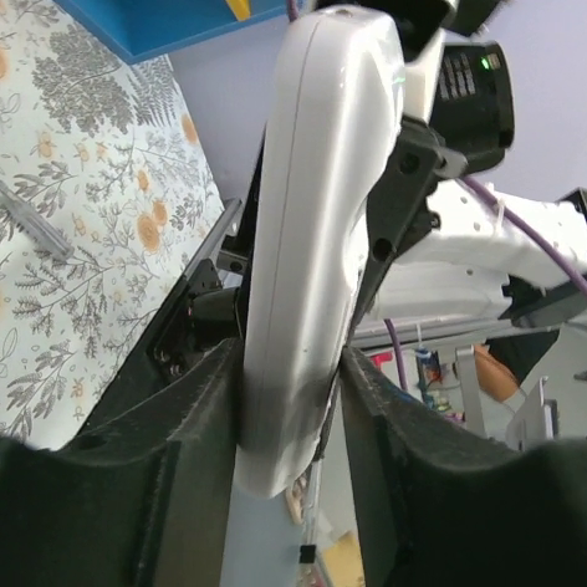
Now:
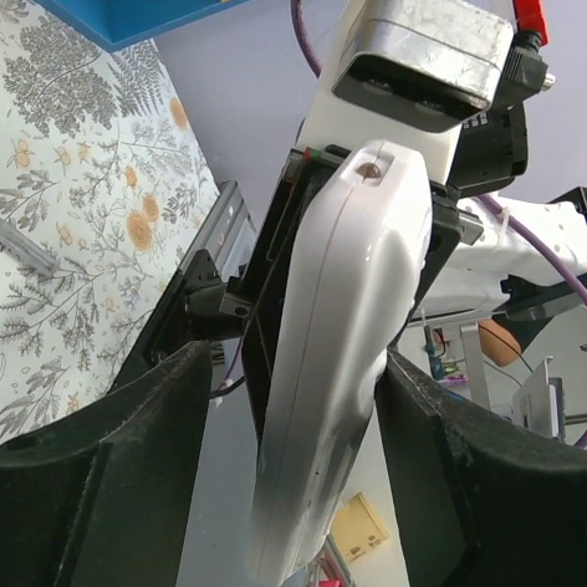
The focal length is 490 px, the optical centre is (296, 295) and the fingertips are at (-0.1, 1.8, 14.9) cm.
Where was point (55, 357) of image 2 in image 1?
[63, 340]
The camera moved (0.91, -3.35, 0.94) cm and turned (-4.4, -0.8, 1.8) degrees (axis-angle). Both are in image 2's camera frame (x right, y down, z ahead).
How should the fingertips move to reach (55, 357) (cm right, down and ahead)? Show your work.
Same point in image 1: (63, 340)
Lens distortion: small
With the camera's turn undone = (63, 340) rotated by (4.4, 0.8, -1.8) degrees = (73, 309)
Parallax in y = 309 - 357 = -48 px
Pixels from centre = 309 - 295 = 14 px
Depth = (focal length * move down - pixels from centre * move ahead) / parallax = (490 * (-3.35) - 14 * 0.94) / (-48) = (-1641.5 - 13.16) / (-48) = -1654.66 / (-48) = 34.5 cm
Right of the camera ≈ -17.1 cm
Down from the camera ≈ 4.4 cm
Offset = (right, down, depth) - fingertips = (-17.1, 4.4, 34.5) - (-0.1, 1.8, 14.9) = (-17.0, 2.6, 19.6) cm
Is that point where the fingertips would close? no
